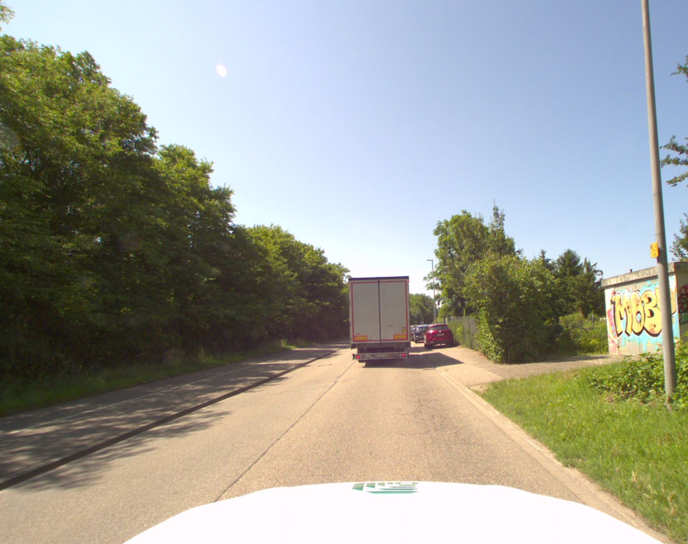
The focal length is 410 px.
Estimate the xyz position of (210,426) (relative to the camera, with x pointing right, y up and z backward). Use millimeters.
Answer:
(-2358, -2730, -7155)

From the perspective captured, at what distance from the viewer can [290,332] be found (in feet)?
157

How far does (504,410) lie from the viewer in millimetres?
6628

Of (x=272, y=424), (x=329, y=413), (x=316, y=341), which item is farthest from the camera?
(x=316, y=341)

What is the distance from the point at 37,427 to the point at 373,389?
6994mm

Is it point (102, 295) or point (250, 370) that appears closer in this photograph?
point (102, 295)

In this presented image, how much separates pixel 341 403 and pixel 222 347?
22.6m

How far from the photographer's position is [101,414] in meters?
9.13

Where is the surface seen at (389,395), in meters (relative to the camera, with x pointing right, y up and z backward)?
(1.06, -2.82, -9.03)

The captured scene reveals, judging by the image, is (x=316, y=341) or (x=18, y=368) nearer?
(x=18, y=368)

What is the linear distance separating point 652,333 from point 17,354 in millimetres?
19396

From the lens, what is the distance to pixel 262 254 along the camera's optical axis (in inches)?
1202

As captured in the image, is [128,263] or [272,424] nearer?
[272,424]

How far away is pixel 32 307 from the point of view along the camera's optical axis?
19.1m

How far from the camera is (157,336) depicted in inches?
839

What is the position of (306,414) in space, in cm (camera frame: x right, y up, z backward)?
(-69, -263, -739)

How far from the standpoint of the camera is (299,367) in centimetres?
2058

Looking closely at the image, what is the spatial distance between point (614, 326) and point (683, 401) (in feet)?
32.5

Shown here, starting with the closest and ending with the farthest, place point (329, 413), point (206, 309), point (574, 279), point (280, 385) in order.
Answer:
1. point (329, 413)
2. point (280, 385)
3. point (206, 309)
4. point (574, 279)

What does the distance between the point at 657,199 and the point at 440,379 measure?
7.76 m

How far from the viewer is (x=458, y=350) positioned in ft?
73.8

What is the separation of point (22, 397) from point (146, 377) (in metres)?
4.70

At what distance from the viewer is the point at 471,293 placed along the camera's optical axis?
581 inches
